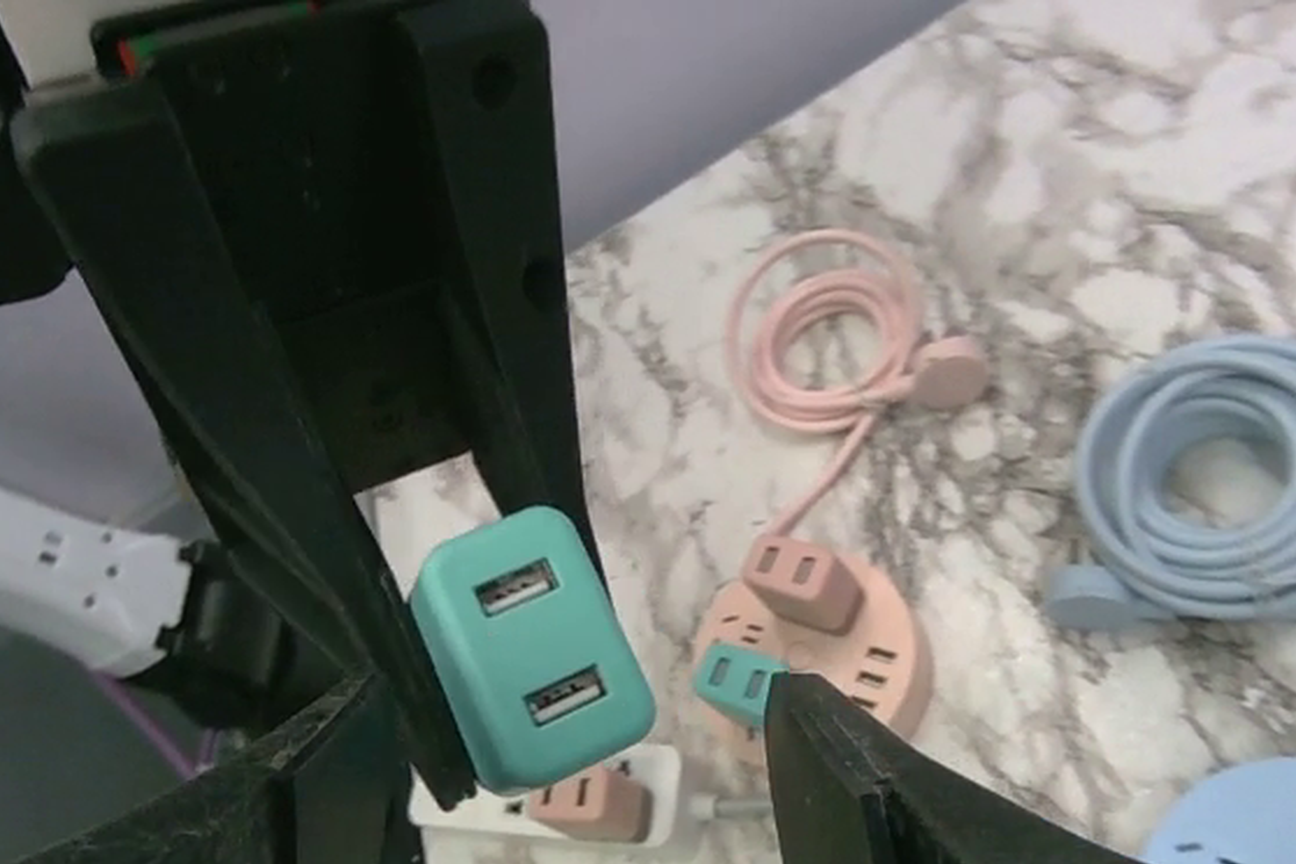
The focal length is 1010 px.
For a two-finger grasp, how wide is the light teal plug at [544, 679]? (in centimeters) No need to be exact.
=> 3 centimeters, roughly.
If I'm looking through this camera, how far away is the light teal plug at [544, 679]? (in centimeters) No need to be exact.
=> Roughly 15 centimeters.
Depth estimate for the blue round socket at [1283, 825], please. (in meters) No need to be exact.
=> Maybe 0.35 meters.
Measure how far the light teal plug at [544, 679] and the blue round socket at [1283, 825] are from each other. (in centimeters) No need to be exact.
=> Roughly 32 centimeters.
